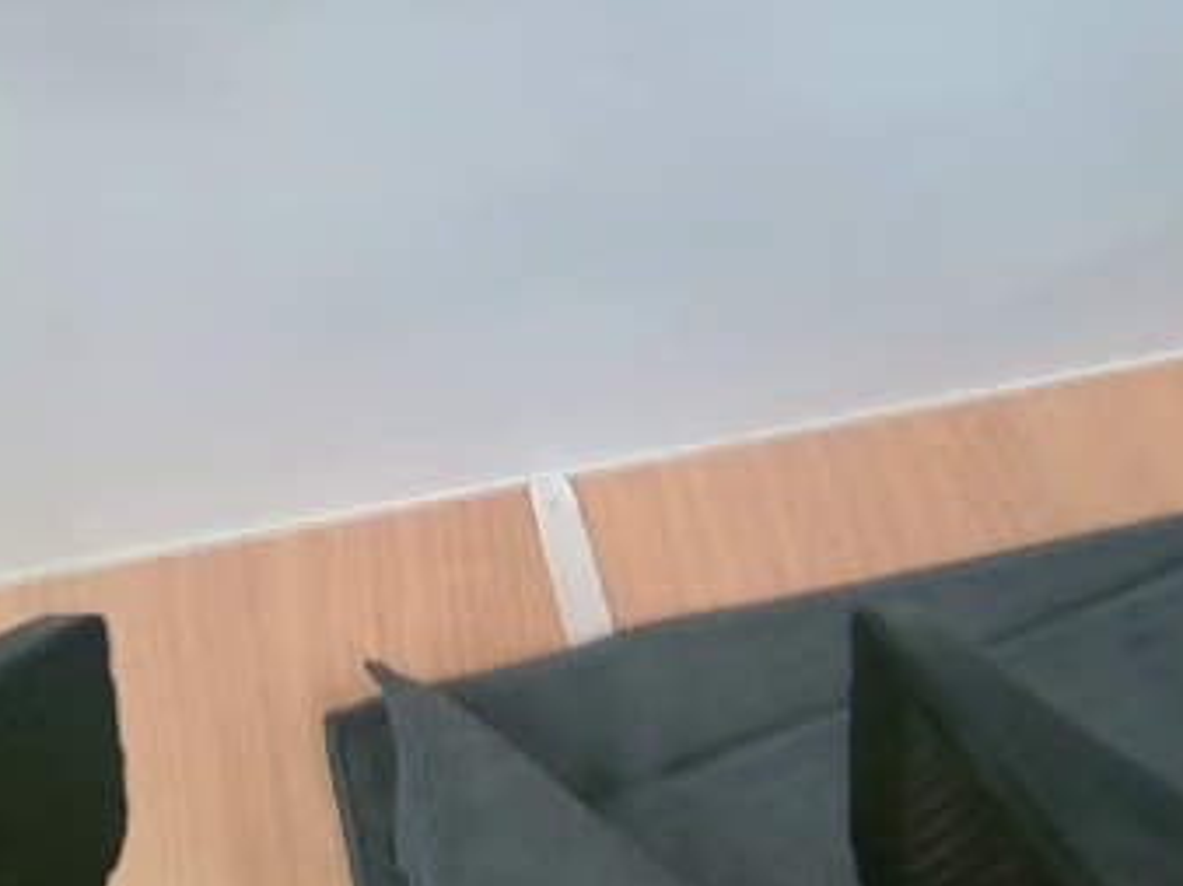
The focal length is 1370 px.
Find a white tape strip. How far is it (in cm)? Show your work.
Position in the image: (579, 586)
Edge pixels: (549, 478), (591, 637)
Apparent size = √((591 - 549)² + (637 - 478)²) = 164 px
Actual size ≈ 4.2 cm
Distance from the camera = focal length · actual size / apparent size = 1370 · 4.2 / 164 = 35.1 cm
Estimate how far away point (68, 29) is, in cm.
16.9
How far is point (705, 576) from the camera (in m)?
0.34
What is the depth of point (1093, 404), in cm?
38.3
